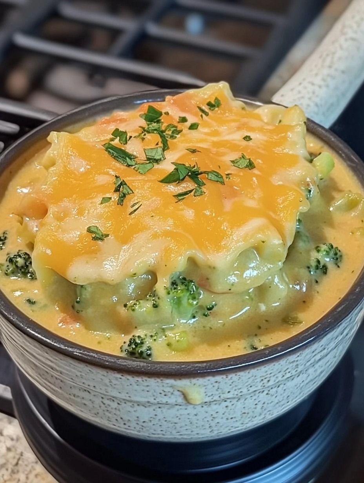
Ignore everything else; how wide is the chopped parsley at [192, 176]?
about 1.3 centimeters

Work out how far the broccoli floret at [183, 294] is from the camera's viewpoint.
about 39.0 centimeters

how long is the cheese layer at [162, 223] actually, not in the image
about 12.6 centimeters

